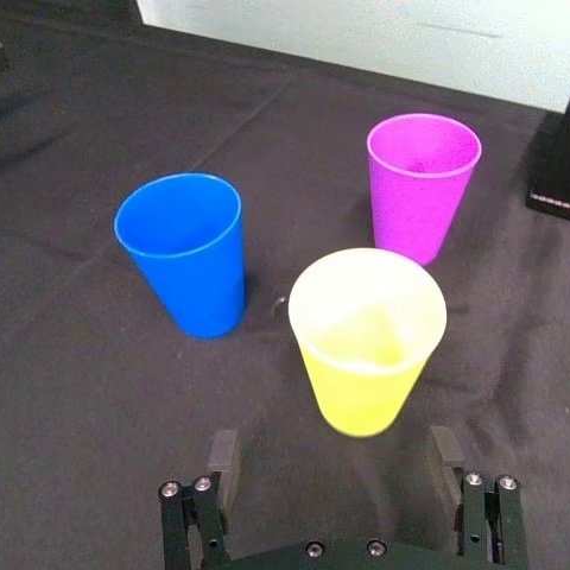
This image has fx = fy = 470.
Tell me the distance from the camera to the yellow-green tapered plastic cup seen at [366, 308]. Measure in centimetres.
22.9 centimetres
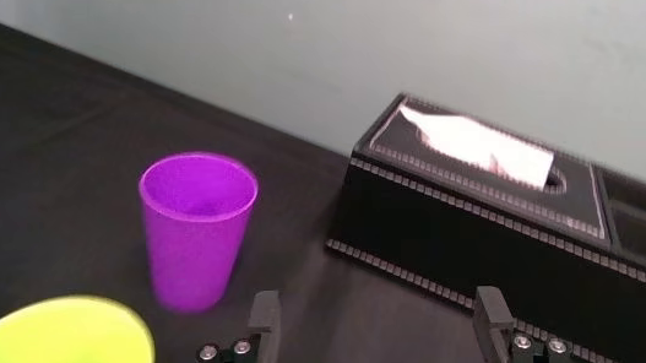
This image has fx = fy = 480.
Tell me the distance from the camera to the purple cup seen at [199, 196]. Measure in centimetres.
30.7 centimetres
